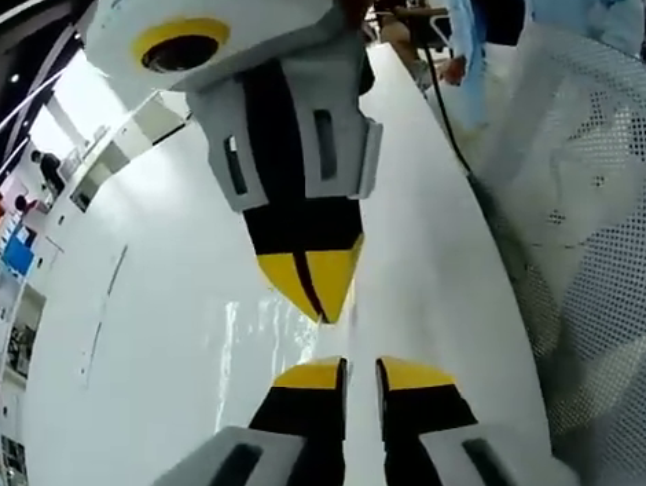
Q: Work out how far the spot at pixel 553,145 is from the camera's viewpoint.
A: roughly 0.156 meters
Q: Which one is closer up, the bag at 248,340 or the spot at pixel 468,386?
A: the spot at pixel 468,386
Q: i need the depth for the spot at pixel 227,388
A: roughly 0.235 meters
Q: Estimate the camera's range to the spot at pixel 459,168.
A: roughly 0.270 meters
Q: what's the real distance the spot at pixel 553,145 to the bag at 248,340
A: roughly 0.305 meters
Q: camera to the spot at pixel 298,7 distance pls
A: roughly 0.060 meters
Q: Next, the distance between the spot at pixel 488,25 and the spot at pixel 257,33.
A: roughly 0.937 meters
